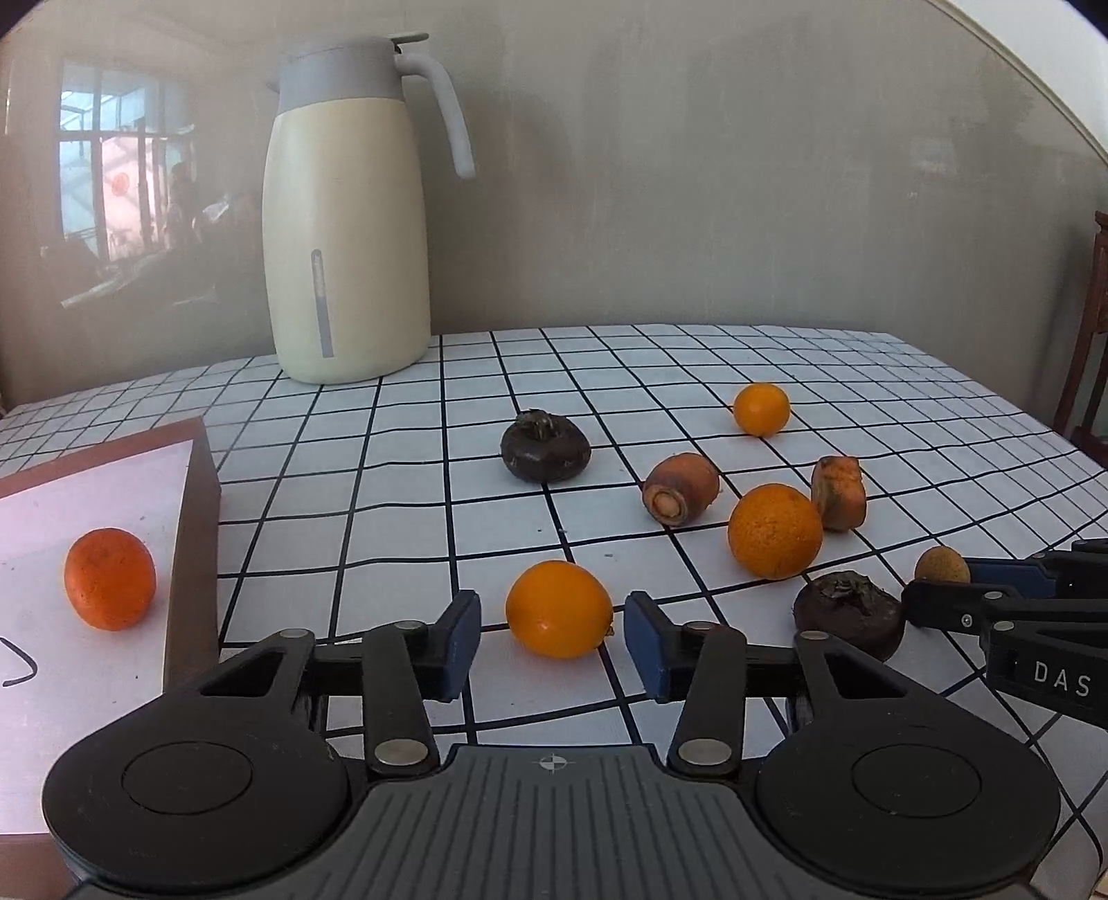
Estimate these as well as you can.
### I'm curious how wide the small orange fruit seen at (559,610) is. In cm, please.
3.3 cm

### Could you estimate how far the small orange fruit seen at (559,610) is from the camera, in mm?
153 mm

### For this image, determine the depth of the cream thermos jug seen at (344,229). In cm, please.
30.6 cm

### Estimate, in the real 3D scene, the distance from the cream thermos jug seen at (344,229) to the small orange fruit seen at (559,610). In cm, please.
29.9 cm

